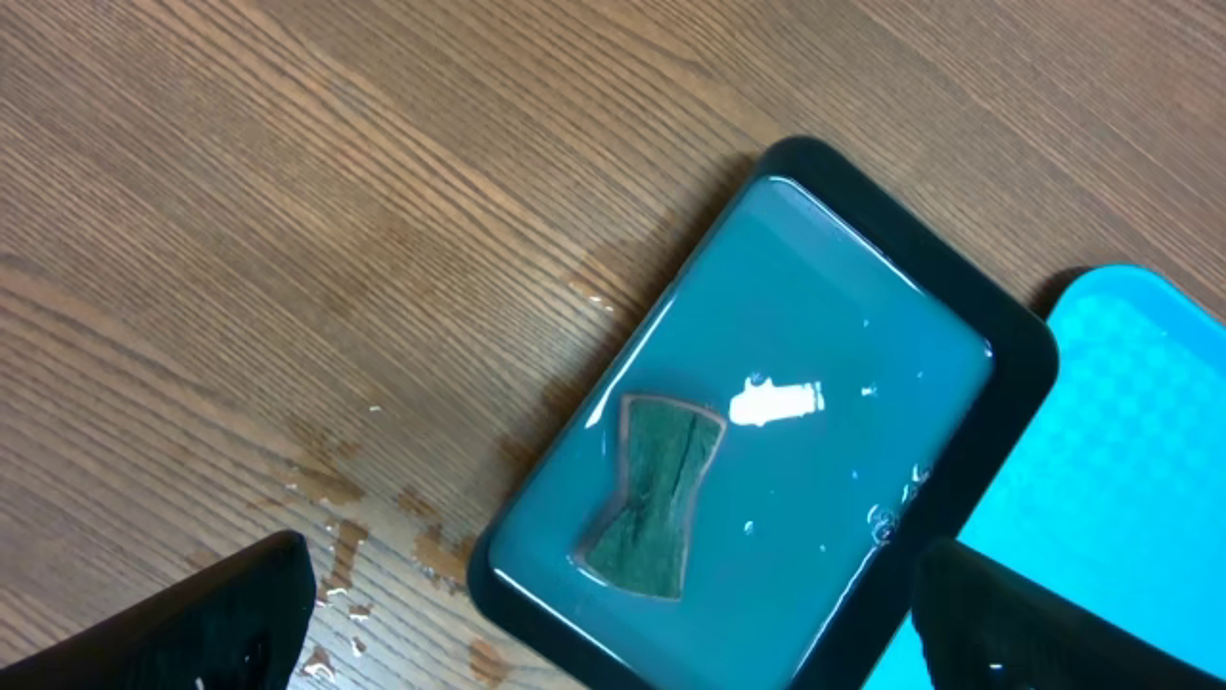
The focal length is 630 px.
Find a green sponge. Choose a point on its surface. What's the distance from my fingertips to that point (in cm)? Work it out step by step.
Where the fingertips would meet: at (609, 567), depth ≈ 9.5 cm
Green sponge: at (652, 493), depth ≈ 29.4 cm
Ahead = object depth - fingertip depth = 29.4 - 9.5 = 19.9 cm
Right of the fingertips ≈ 1.8 cm
Down from the fingertips ≈ 3.5 cm
Straight-line distance = √(ahead² + right² + down²) = √(19.9² + 1.8² + 3.5²) = 20.3 cm
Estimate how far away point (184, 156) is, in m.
0.30
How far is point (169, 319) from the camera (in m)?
0.29
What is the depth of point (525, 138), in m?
0.32
